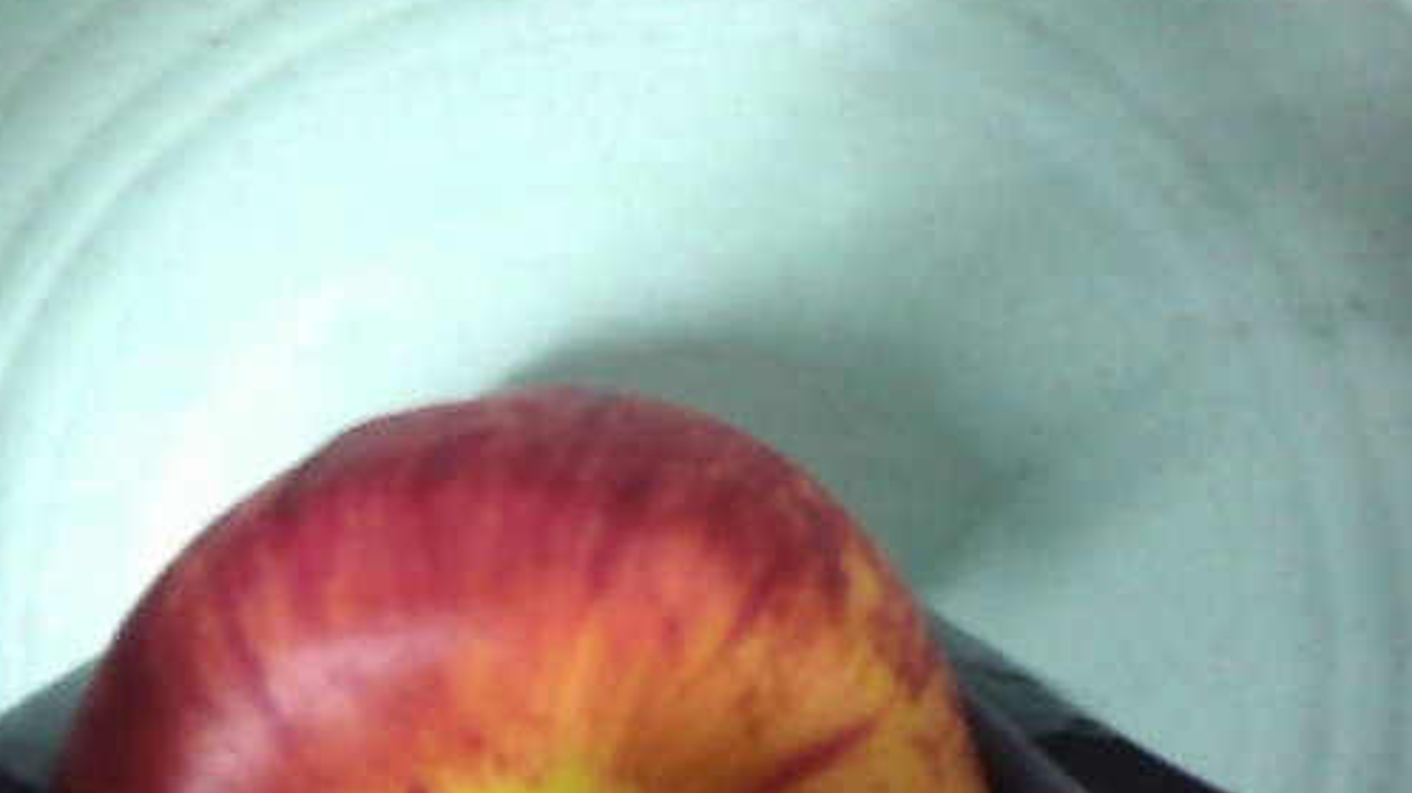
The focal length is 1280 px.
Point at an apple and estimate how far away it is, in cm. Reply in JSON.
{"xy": [527, 731], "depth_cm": 7.8}
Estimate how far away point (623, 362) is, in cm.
14.3
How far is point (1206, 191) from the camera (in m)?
0.130
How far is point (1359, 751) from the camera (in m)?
0.131
